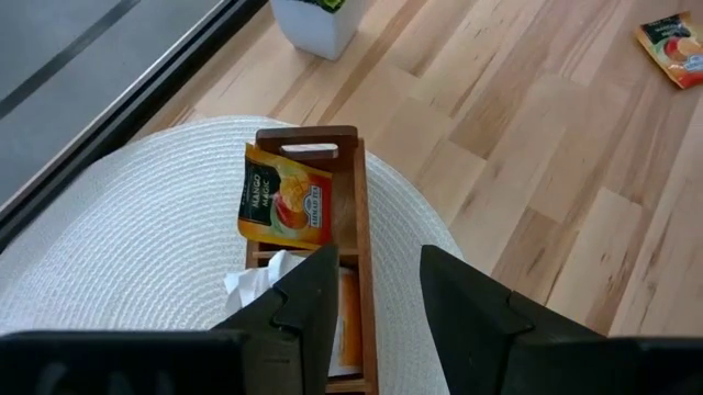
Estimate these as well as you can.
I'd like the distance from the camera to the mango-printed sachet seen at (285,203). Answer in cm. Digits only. 24.6
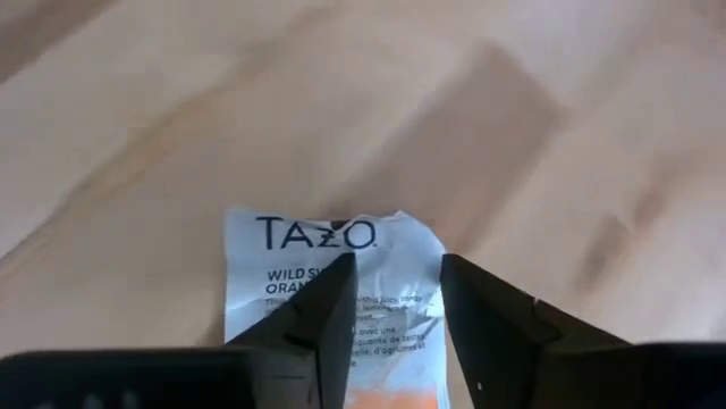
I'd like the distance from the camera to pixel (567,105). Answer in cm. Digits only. 12.5
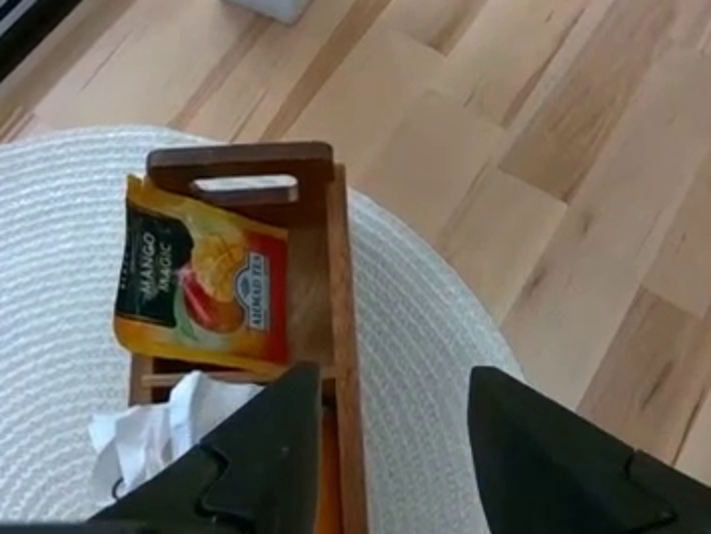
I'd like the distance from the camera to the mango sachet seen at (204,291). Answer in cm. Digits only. 24.5
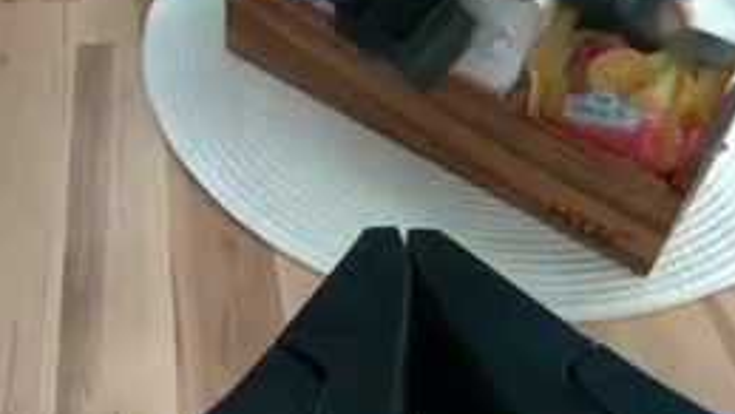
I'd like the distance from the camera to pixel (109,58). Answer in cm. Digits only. 47.2
